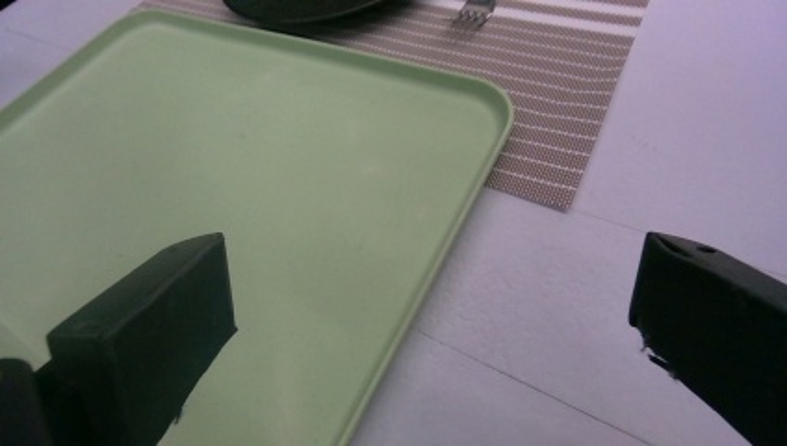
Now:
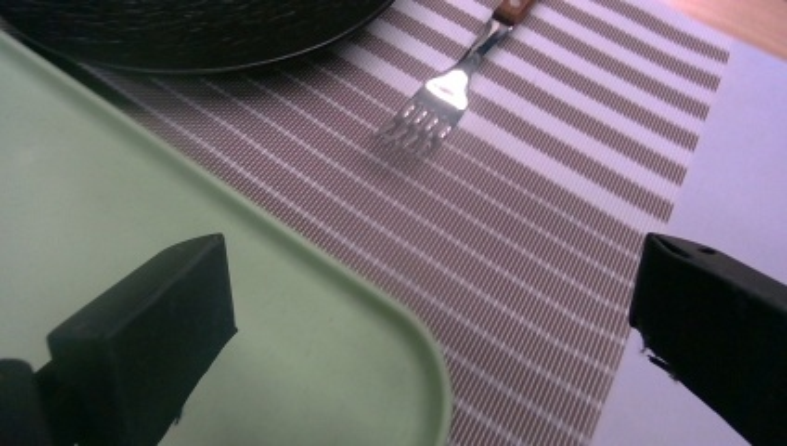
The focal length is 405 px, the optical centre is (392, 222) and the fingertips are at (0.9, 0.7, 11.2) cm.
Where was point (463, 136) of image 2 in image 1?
[497, 19]
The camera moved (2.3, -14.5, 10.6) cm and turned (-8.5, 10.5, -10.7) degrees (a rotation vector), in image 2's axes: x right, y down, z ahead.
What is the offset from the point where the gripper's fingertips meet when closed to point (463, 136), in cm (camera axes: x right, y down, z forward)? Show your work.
Match in image 1: (497, 19)
Lens distortion: small
Without the rotation = (497, 19) rotated by (8.5, -10.5, 10.7) degrees = (469, -34)
Parallax in y = -34 − 136 = -170 px
Pixels from centre = -34 − 222 = -256 px
Depth = (focal length × move down − pixels from centre × move ahead) / parallax = (405 × (-14.5) − (-256) × 10.6) / (-170) = (-5872.5 − (-2713.6)) / (-170) = -3158.9 / (-170) = 18.6 cm
Right of the camera = (x − centre x) × depth / focal length = (463 − 392) × 18.6 / 405 = 3.3 cm
Down from the camera = (y − centre y) × depth / focal length = (136 − 222) × 18.6 / 405 = -3.9 cm
From the fingertips = (right, down, depth) − fingertips = (3.3, -3.9, 18.6) − (0.9, 0.7, 11.2) = (2.4, -4.6, 7.4) cm
Between the fingers? no
